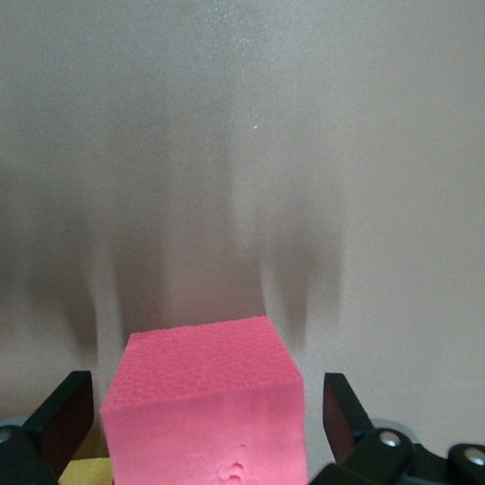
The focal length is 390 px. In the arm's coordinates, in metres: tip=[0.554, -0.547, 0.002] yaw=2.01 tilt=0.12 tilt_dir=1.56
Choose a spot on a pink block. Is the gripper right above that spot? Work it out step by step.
Pink block: at (201, 404)
Spot straight below the gripper: (207, 395)
Gap right in the picture: about -0.003 m
Gap up in the picture: about 0.025 m, after correcting for the viewing angle (in raw pixels, the point is below the landing spot)
Picture right, in the arm's axes = (cos(yaw), sin(yaw)) = (cos(2.01), sin(2.01)) = (-0.425, 0.905)
Picture up, in the arm's axes = (-sin(yaw), cos(yaw)) = (-0.905, -0.425)
Move = gap right * picture right + gap up * picture up = -0.003 * (-0.425, 0.905) + 0.025 * (-0.905, -0.425) = (-0.021, -0.013) m
New position = tip + move = (0.554, -0.547) + (-0.021, -0.013) = (0.533, -0.560) m
Distance to move = sqrt((-0.021)^2 + (-0.013)^2) = 0.025 m
Lined up (within 0.02 m)? 0.025 >= 0.02, so no
